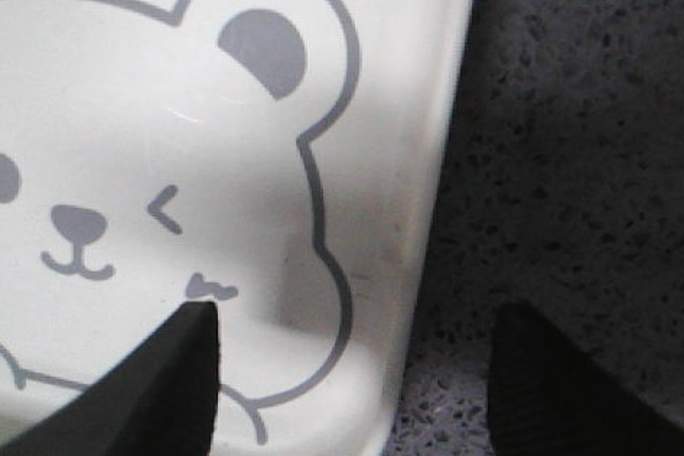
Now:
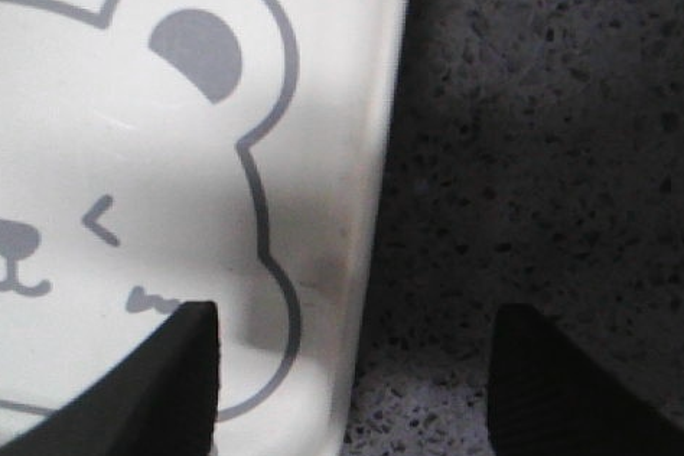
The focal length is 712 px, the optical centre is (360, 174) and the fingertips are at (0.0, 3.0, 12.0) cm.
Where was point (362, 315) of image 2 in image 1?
[414, 307]
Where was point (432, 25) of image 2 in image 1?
[490, 28]
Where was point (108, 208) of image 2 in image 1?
[172, 197]
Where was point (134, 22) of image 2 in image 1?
[205, 21]
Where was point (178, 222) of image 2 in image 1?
[236, 213]
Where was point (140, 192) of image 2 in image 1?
[202, 183]
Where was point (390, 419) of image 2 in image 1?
[434, 410]
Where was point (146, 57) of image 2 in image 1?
[214, 54]
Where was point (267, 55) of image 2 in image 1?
[330, 55]
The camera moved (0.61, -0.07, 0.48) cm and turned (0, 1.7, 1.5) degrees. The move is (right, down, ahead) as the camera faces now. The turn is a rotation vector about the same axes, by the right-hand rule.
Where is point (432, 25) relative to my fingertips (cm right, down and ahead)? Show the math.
Same point in image 1: (490, 28)
Lens distortion: small
Corrected for the turn = (490, 28) rotated by (0, -1.7, -1.5) degrees = (464, 26)
Parallax in x = 464 - 432 = 32 px
Pixels from centre = 464 - 360 = 104 px
Depth = (focal length · move right - pixels from centre · move ahead) / parallax = (712 · 0.61 - 104 · 0.48) / 32 = (434.32 - 49.92) / 32 = 384.4 / 32 = 12.0 cm
Right of the camera = (x - centre x) · depth / focal length = (432 - 360) · 12.0 / 712 = 1.2 cm
Down from the camera = (y - centre y) · depth / focal length = (25 - 174) · 12.0 / 712 = -2.5 cm
Offset = (right, down, depth) - fingertips = (1.2, -2.5, 12.0) - (0.0, 3.0, 12.0) = (1.2, -5.5, 0.0) cm
If I closed now, would that point be between the fingertips? no
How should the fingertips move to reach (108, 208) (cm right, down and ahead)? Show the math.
Same point in image 1: (172, 197)
Lens distortion: small
Corrected for the turn = (172, 197) rotated by (0, -1.7, -1.5) degrees = (150, 202)
Parallax in x = 150 - 108 = 42 px
Pixels from centre = 150 - 360 = -210 px
Depth = (focal length · move right - pixels from centre · move ahead) / parallax = (712 · 0.61 - (-210) · 0.48) / 42 = (434.32 - (-100.8)) / 42 = 535.12 / 42 = 12.7 cm
Right of the camera = (x - centre x) · depth / focal length = (108 - 360) · 12.7 / 712 = -4.5 cm
Down from the camera = (y - centre y) · depth / focal length = (208 - 174) · 12.7 / 712 = 0.6 cm
Offset = (right, down, depth) - fingertips = (-4.5, 0.6, 12.7) - (0.0, 3.0, 12.0) = (-4.5, -2.4, 0.7) cm
If I closed now, would that point be between the fingertips? no
